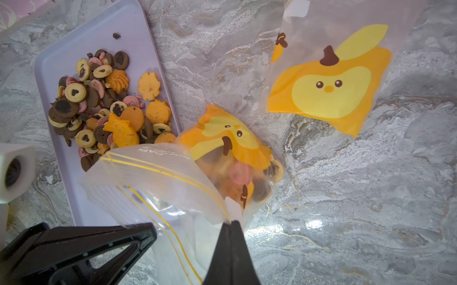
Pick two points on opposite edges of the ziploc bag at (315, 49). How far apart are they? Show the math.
Actual size ≈ 12.9 cm
Endpoints: (276, 39), (387, 68)
Apparent size = √((387 - 276)² + (68 - 39)²) = 115 px
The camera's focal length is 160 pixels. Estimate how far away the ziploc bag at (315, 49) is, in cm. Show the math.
Distance = focal length × actual size / apparent size = 160 × 12.9 / 115 = 17.9 cm
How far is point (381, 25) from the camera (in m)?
0.170
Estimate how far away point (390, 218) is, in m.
0.216
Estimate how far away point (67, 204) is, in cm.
33.6
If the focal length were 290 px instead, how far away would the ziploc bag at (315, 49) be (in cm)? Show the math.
Distance = focal length × actual size / apparent size = 290 × 12.9 / 115 = 32.5 cm
